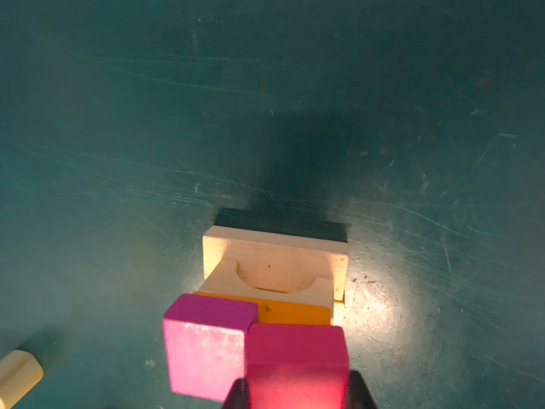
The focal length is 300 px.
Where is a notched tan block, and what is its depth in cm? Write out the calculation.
Location: (280, 260)
Endpoints: (203, 252), (346, 272)
Span in the image = sqrt((346 - 203)^2 + (272 - 252)^2) = 144 px
Actual span ≈ 7.3 cm
Distance = focal length * actual span / span in the image = 300 * 7.3 / 144 = 15.2 cm
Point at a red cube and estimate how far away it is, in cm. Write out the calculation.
Location: (295, 356)
Endpoints: (246, 379), (347, 383)
Span in the image = sqrt((347 - 246)^2 + (383 - 379)^2) = 101 px
Actual span ≈ 2.9 cm
Distance = focal length * actual span / span in the image = 300 * 2.9 / 101 = 8.6 cm
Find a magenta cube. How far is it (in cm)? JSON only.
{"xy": [207, 323], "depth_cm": 9.8}
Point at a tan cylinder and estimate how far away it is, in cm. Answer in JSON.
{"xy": [12, 377], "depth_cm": 21.2}
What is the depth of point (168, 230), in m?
0.173
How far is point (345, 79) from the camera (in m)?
0.133
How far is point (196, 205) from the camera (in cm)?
16.5
